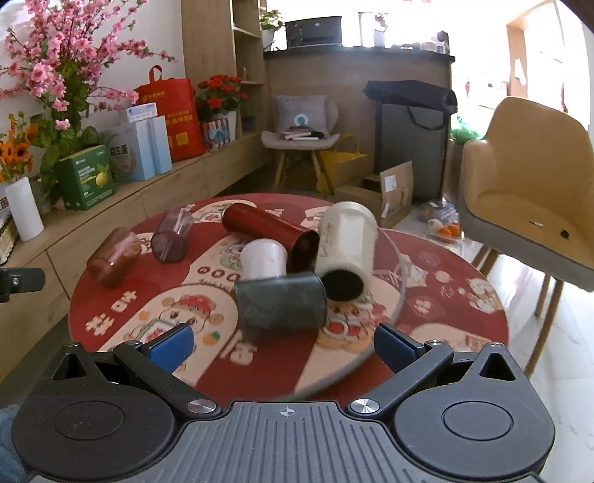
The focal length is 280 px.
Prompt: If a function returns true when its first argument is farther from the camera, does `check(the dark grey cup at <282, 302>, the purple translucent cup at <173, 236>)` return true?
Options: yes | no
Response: no

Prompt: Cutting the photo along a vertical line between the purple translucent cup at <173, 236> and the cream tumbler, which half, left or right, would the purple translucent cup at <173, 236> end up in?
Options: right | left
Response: left

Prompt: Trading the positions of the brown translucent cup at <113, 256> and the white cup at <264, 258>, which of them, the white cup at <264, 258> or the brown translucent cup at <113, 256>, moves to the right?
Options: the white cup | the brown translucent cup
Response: the brown translucent cup

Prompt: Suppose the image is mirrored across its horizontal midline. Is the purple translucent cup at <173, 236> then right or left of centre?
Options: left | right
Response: left

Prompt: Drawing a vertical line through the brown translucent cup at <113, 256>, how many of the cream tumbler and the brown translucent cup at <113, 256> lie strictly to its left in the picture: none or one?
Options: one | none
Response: none

